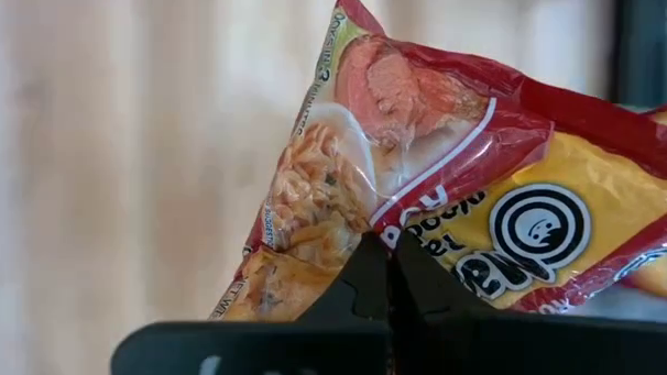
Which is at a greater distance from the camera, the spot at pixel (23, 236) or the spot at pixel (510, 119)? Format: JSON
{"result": "spot at pixel (23, 236)"}

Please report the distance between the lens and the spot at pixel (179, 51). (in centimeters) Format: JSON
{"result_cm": 16.9}

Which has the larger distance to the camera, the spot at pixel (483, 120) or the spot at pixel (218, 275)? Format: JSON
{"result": "spot at pixel (218, 275)"}

